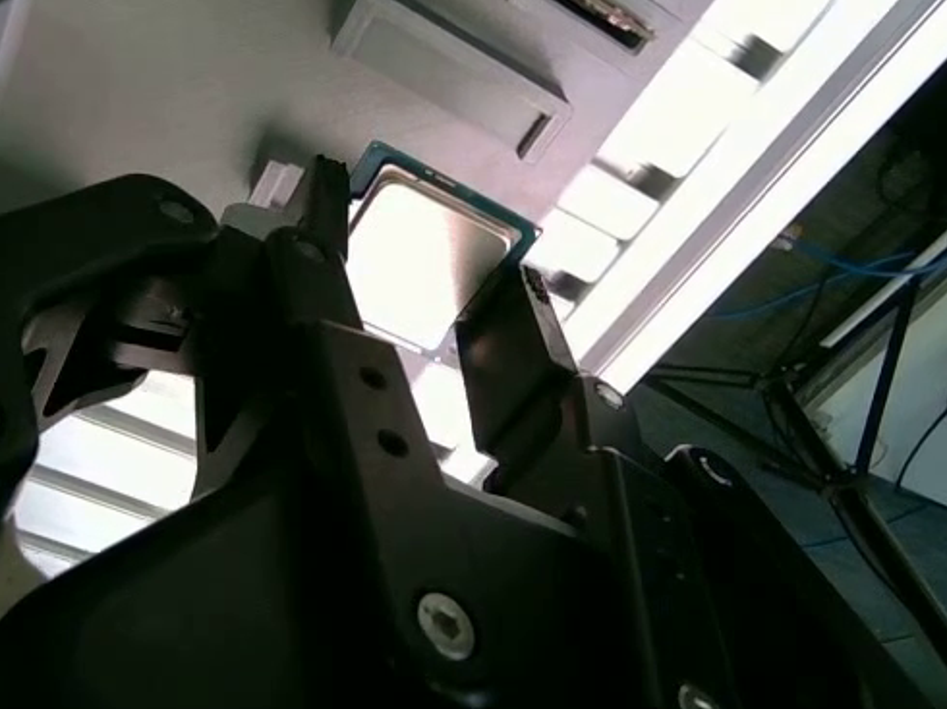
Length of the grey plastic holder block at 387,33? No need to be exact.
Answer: 58 mm
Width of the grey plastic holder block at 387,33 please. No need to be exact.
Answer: 17 mm
